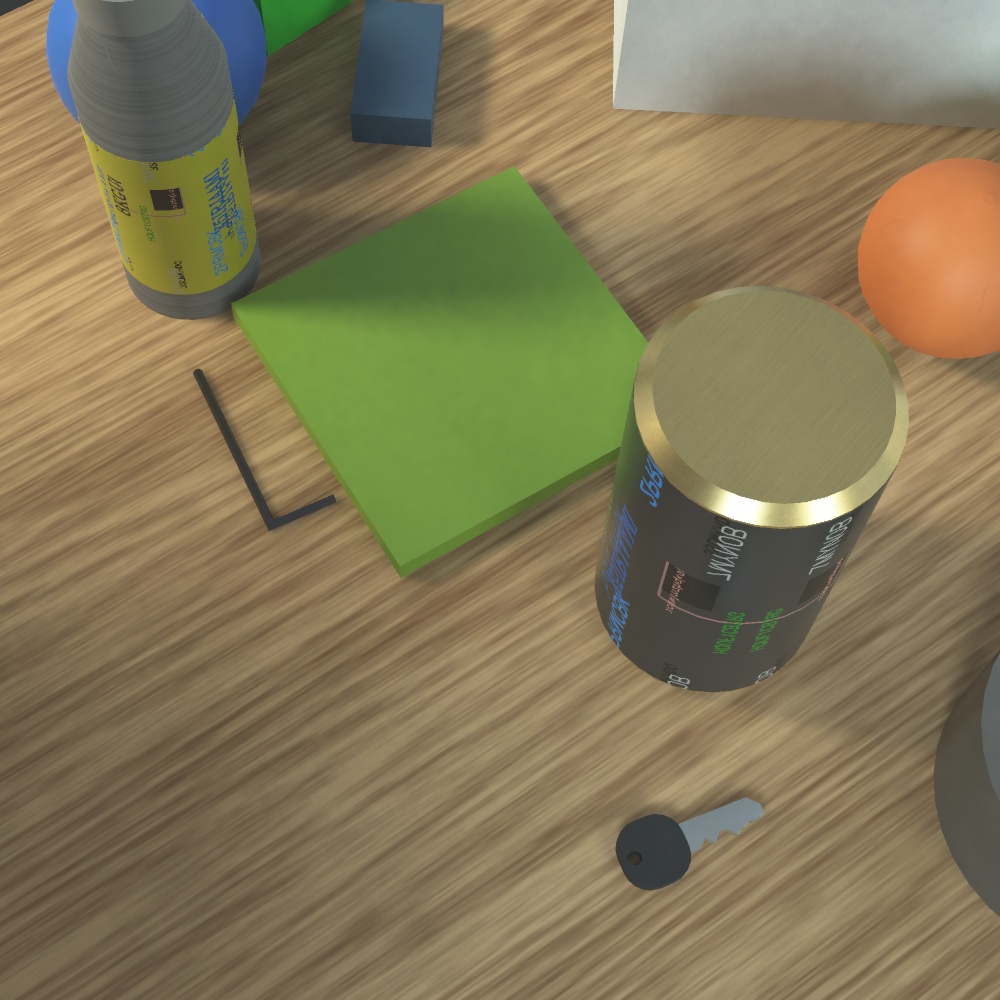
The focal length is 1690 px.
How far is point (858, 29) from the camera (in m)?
0.548
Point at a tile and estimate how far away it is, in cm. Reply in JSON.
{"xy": [451, 366], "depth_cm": 53.2}
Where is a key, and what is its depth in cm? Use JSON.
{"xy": [676, 842], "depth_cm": 47.2}
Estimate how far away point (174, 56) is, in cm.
44.8
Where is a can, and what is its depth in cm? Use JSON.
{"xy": [743, 483], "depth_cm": 38.9}
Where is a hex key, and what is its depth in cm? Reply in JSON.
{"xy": [246, 469], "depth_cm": 52.0}
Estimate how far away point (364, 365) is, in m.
0.531
